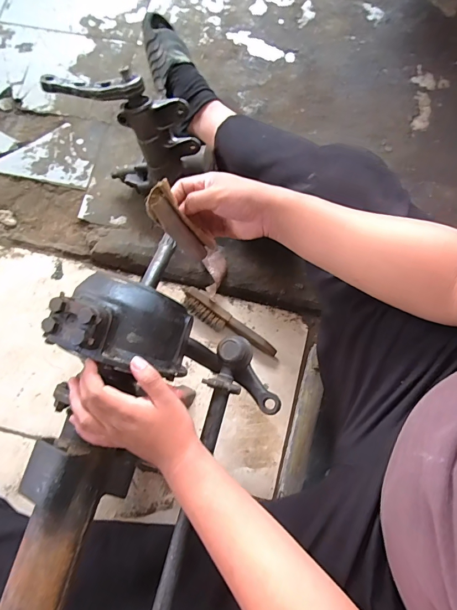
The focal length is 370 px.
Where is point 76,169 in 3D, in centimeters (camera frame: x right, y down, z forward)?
(-36.7, -32.7, 89.0)

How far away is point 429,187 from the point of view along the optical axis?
865 millimetres

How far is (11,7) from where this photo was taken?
975mm

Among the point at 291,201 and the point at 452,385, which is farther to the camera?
the point at 291,201

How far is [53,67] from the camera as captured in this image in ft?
3.120

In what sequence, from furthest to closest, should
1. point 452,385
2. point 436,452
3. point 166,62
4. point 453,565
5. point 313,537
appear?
point 166,62 > point 313,537 > point 452,385 > point 436,452 > point 453,565

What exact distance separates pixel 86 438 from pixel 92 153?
0.720m

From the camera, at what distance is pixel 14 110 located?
942 mm

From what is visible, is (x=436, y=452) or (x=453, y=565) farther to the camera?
(x=436, y=452)

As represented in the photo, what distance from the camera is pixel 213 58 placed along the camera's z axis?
94.4cm

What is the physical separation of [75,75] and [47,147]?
0.206 m

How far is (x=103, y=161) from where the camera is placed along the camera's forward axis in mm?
894

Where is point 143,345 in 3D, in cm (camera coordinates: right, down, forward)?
(-10.7, 5.1, 46.3)

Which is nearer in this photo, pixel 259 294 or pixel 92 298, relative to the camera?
pixel 92 298

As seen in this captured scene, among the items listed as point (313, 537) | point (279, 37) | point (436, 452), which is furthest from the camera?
point (279, 37)

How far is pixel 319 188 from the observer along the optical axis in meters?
0.574

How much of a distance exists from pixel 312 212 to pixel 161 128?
0.375 meters

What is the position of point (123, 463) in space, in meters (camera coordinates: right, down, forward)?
(-0.148, 0.221, 0.517)

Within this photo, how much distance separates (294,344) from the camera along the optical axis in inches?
32.23

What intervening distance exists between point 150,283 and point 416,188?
0.673 m

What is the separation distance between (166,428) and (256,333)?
427mm

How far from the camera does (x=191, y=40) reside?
966 millimetres

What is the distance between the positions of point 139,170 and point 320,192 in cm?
40.8
